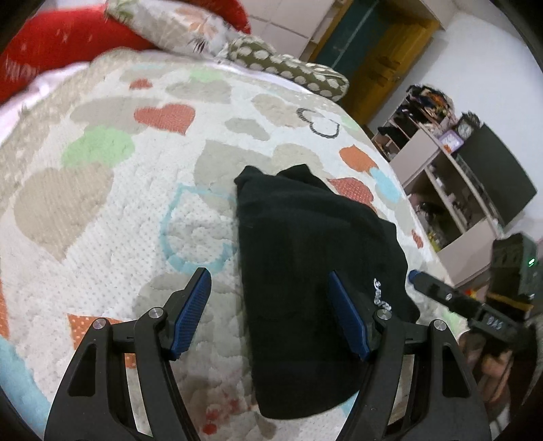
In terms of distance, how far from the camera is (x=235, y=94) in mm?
346

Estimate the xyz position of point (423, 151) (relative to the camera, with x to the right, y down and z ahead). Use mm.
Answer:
(1187, -540, 1215)

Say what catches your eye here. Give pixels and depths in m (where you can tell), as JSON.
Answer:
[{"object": "shelf", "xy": [441, 176], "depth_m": 1.172}, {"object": "white lettering", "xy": [378, 301]}, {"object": "heart-print bed cover", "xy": [102, 203], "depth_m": 0.140}, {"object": "black pants", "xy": [305, 271], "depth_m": 0.127}]

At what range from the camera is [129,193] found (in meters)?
0.16

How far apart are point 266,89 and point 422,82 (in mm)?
2370

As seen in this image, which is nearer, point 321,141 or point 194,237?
point 194,237

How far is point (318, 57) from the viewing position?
7.061 feet

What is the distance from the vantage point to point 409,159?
1.35 m

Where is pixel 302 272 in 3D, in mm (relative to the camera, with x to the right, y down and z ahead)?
(21, 32, 127)

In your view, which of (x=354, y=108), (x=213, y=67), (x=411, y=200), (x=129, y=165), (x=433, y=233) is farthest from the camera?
(x=354, y=108)

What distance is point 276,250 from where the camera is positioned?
0.441 ft

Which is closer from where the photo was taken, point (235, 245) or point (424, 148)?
point (235, 245)

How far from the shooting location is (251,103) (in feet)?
1.15

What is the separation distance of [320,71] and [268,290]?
73.2 centimetres

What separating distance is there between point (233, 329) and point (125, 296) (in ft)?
0.26

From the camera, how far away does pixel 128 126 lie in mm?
201

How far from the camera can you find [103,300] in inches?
3.97

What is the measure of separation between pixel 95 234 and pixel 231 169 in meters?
0.15
